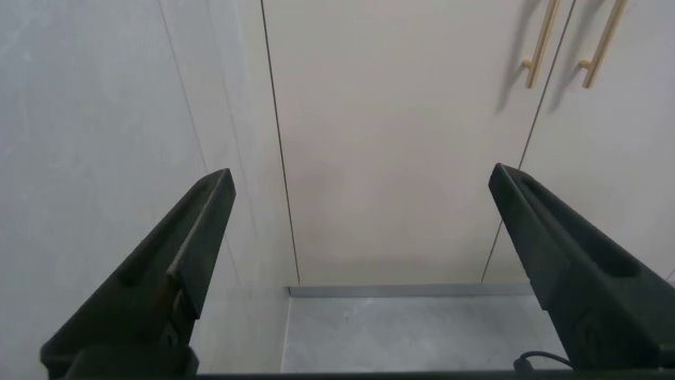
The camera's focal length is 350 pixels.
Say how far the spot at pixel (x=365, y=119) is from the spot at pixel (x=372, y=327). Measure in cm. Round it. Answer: 48 centimeters or so.
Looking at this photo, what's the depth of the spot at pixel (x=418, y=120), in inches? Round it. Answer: 24 inches from the camera.
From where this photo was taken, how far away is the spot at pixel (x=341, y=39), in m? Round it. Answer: About 0.54 meters.
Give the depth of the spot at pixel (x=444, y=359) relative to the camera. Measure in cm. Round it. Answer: The camera is 75 centimeters from the spot at pixel (x=444, y=359).
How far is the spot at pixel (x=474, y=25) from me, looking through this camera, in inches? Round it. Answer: About 21 inches from the camera.
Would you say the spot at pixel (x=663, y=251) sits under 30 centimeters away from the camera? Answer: No.
